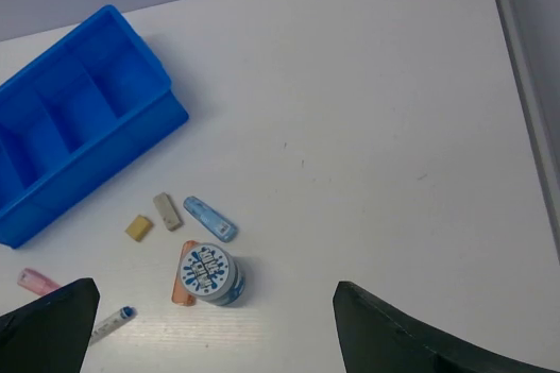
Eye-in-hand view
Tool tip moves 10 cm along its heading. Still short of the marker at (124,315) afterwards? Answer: Yes
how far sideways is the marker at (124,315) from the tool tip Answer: For the marker at (124,315): 13.1 cm left.
